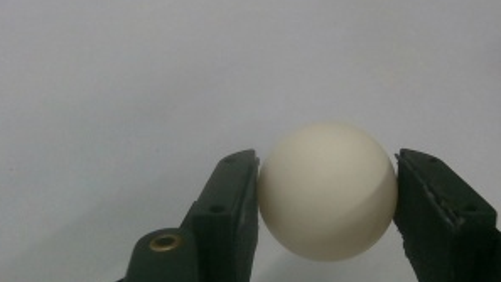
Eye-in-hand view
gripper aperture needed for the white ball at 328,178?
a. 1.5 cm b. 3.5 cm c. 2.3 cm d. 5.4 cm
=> b. 3.5 cm
